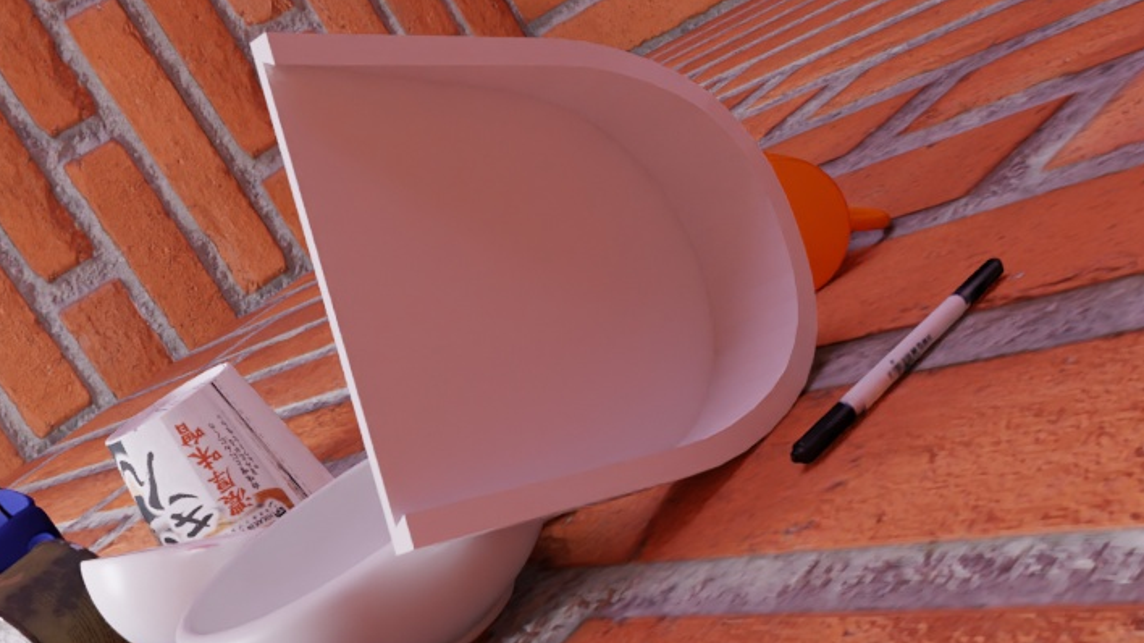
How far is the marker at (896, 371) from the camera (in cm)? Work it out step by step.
Edges: (793, 461), (1001, 263)
True span across the line of sight ≈ 11.9 cm
Span in pixels = √((1001 - 793)² + (461 - 263)²) = 287 px
Focal length ≈ 1480 px
Distance = focal length · true span / span in pixels = 1480 · 11.9 / 287 = 61.4 cm
